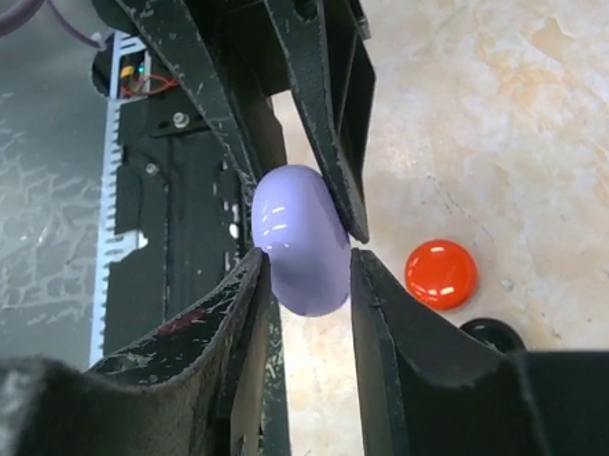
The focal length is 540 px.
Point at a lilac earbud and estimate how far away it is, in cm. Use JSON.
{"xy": [299, 232], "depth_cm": 15.7}
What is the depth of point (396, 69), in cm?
45.4
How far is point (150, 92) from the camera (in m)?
0.499
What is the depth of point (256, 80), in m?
0.219
